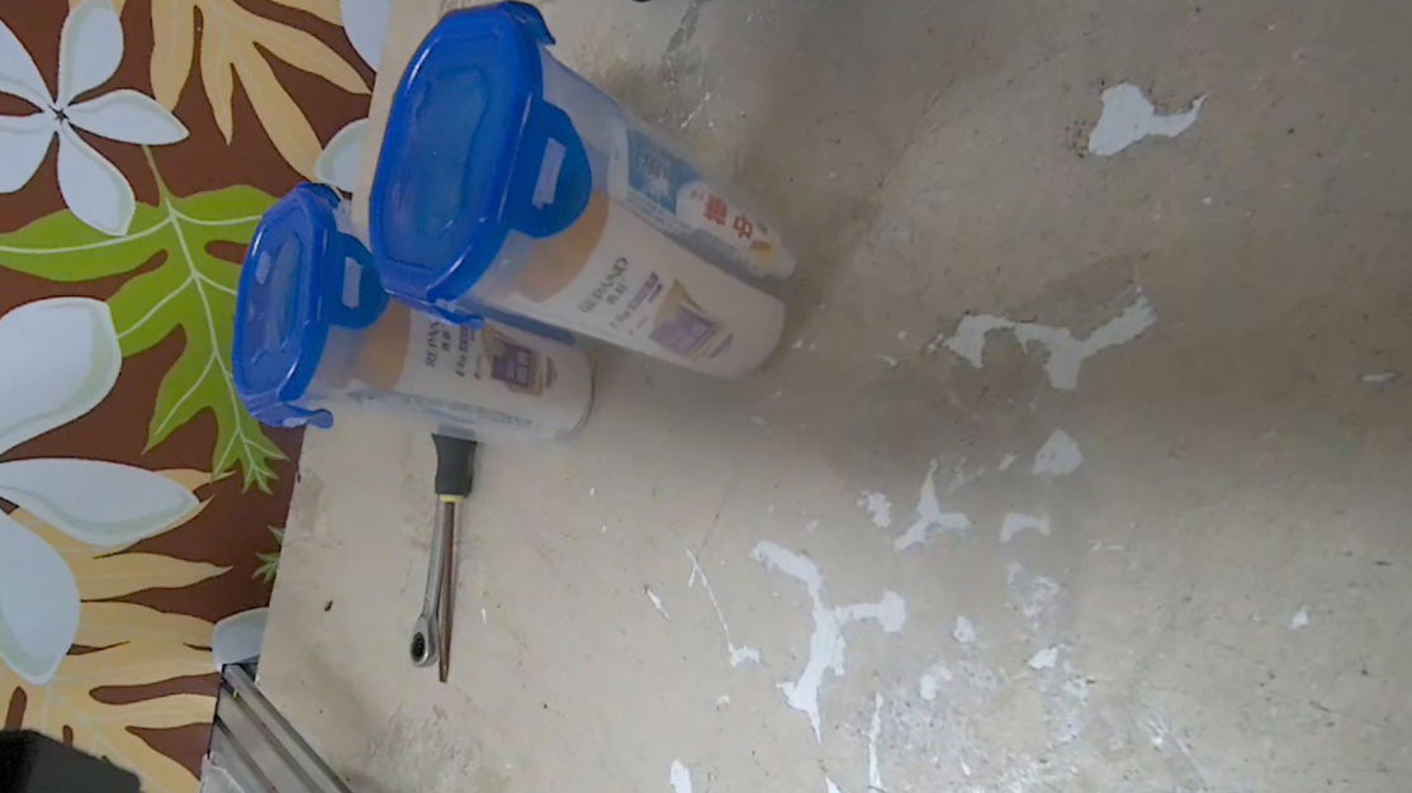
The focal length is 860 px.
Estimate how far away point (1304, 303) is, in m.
0.226
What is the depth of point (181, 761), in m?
0.714
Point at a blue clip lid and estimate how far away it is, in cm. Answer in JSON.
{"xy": [309, 285], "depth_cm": 31.9}
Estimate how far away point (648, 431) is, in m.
0.396
